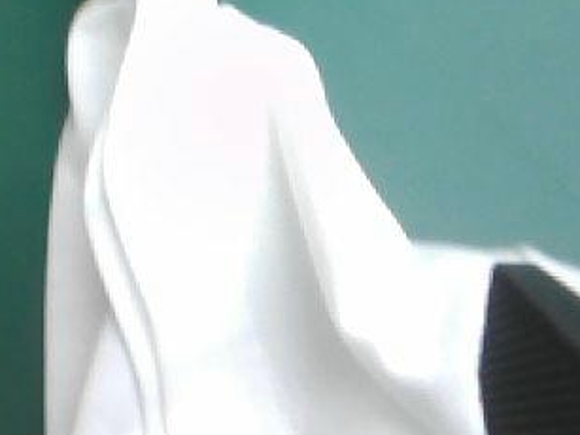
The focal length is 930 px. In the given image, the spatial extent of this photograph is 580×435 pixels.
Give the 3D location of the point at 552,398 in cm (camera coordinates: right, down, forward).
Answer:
(2.7, 1.8, 10.4)

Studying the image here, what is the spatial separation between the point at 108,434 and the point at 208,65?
0.282ft

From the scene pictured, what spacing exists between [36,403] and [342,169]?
8.5 centimetres

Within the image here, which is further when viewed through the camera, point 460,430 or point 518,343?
point 460,430

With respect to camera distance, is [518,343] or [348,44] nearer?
[518,343]

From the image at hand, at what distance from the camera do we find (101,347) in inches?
8.23

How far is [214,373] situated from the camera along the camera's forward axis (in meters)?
0.210

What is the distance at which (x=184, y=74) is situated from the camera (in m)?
0.222

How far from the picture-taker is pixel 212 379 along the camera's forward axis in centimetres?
21.0

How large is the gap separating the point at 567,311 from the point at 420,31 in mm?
135

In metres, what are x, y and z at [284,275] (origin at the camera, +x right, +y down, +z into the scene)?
(-0.001, 0.013, 0.214)

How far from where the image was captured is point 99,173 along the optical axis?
0.705ft

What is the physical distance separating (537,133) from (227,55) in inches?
2.97

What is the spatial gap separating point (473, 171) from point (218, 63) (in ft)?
0.214

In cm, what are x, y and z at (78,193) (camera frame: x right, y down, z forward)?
(-4.9, -0.5, 21.5)

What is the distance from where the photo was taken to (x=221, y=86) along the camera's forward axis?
222 mm

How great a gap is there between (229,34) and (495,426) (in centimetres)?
12.9

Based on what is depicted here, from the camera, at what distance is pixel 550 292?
0.367 feet

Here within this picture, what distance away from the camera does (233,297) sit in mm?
214

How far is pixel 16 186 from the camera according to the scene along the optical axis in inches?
8.55
